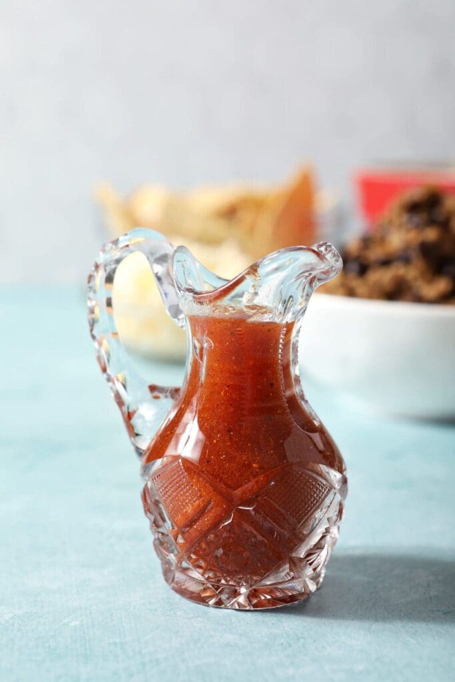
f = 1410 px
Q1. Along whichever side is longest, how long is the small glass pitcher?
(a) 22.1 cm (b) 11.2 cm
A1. b

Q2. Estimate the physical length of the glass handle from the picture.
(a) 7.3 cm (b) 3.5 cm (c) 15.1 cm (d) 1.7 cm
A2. a

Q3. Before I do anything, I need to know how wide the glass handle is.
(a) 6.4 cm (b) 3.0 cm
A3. b

